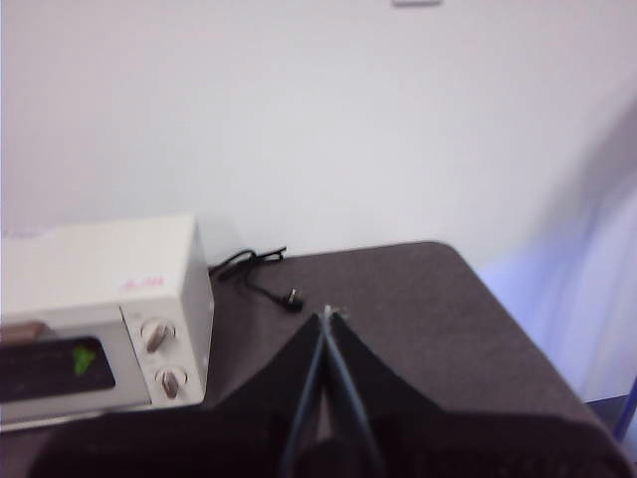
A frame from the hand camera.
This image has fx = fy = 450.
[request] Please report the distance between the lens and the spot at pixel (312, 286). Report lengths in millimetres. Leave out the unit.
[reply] 847
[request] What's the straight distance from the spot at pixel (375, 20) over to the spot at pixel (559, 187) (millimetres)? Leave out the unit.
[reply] 531
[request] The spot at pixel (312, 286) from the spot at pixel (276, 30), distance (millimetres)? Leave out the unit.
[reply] 445
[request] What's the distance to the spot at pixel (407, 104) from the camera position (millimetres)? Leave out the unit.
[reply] 812
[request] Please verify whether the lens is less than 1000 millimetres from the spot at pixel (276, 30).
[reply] Yes
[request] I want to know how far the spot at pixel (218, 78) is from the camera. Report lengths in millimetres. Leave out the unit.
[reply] 738
